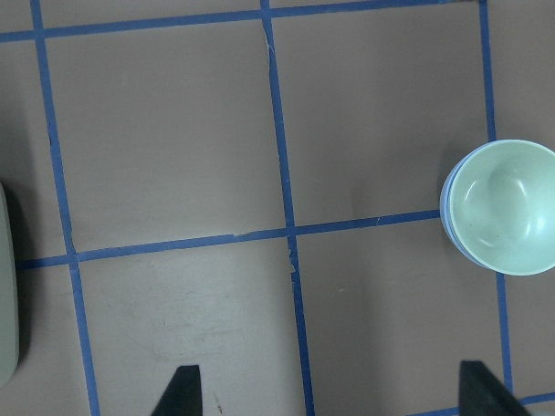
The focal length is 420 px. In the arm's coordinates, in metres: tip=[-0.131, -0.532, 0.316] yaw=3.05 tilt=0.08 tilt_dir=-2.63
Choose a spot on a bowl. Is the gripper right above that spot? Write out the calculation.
Bowl: pixel (512, 201)
Spot straight below the gripper: (287, 254)
Error right in the picture ≈ 0.255 m
Error up in the picture ≈ 0.058 m
Picture right, in the arm's axes = (cos(yaw), sin(yaw)) = (cos(3.05), sin(3.05)) = (-0.996, 0.091)
Picture up, in the arm's axes = (-sin(yaw), cos(yaw)) = (-0.091, -0.996)
Move = error right × picture right + error up × picture up = 0.255 × (-0.996, 0.091) + 0.058 × (-0.091, -0.996) = (-0.259, -0.035) m
Target = tip + move = (-0.131, -0.532) + (-0.259, -0.035) = (-0.390, -0.567) m
Distance to move = √((-0.259)² + (-0.035)²) = 0.261 m
Lined up (within 0.02 m)? 0.261 ≥ 0.02, so no
